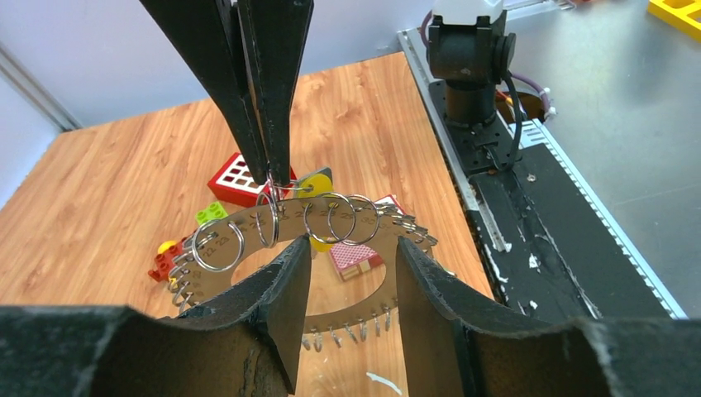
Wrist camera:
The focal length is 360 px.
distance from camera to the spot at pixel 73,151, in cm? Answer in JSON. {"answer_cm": 66.1}
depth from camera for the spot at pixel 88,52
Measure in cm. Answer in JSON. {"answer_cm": 66.9}
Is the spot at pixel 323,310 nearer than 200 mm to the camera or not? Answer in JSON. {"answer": false}
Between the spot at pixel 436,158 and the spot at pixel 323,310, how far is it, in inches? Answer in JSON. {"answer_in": 9.3}
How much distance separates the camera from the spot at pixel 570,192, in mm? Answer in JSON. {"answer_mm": 381}
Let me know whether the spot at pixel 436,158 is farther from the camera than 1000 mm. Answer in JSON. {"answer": false}
